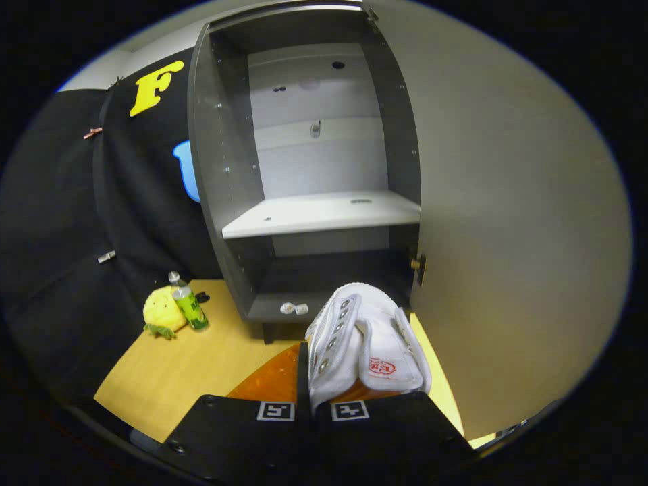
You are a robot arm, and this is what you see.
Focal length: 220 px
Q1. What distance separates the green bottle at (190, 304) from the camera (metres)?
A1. approx. 0.469 metres

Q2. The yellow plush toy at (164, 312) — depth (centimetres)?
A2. approx. 46.8 centimetres

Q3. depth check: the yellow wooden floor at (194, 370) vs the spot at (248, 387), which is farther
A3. the yellow wooden floor at (194, 370)

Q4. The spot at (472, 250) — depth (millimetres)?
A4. approx. 201 millimetres

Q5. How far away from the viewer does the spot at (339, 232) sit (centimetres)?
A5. approx. 64.2 centimetres

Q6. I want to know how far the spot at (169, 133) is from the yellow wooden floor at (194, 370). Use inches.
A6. approx. 34.9 inches

